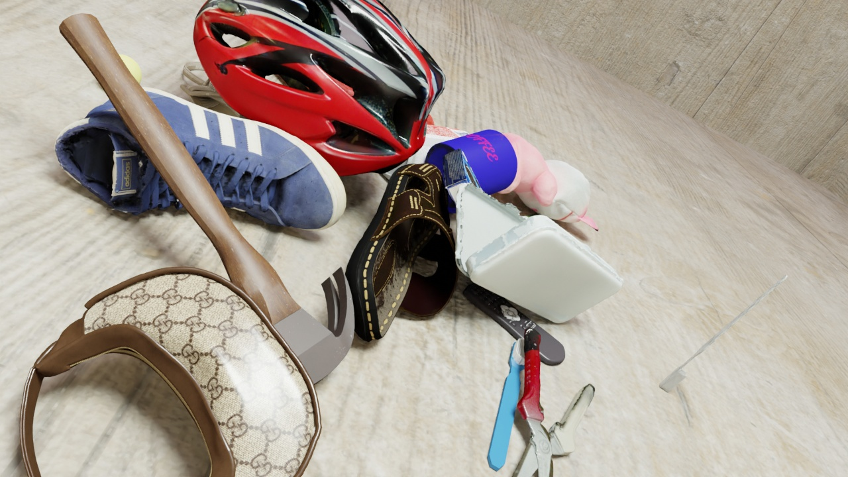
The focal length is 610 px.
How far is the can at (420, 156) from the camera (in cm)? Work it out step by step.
Edges: (383, 176), (455, 129)
Real span parallel to the image plane ≈ 11.6 cm
Span in pixels = √((455 - 383)² + (176 - 129)²) = 86 px
Distance = focal length · real span / span in pixels = 610 · 11.6 / 86 = 82.3 cm
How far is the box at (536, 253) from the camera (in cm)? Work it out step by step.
Edges: (451, 195), (623, 283)
Real span parallel to the image plane ≈ 20.0 cm
Span in pixels = √((623 - 451)² + (283 - 195)²) = 193 px
Distance = focal length · real span / span in pixels = 610 · 20.0 / 193 = 63.2 cm
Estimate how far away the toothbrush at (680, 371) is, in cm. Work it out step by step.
Edges: (663, 390), (787, 278)
Real span parallel to the image plane ≈ 17.2 cm
Span in pixels = √((787 - 663)² + (390 - 278)²) = 167 px
Distance = focal length · real span / span in pixels = 610 · 17.2 / 167 = 62.8 cm
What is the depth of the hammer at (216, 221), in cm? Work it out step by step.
Edges: (74, 14), (347, 350)
Real span parallel to the image plane ≈ 32.0 cm
Span in pixels = √((347 - 74)² + (350 - 14)²) = 433 px
Distance = focal length · real span / span in pixels = 610 · 32.0 / 433 = 45.1 cm
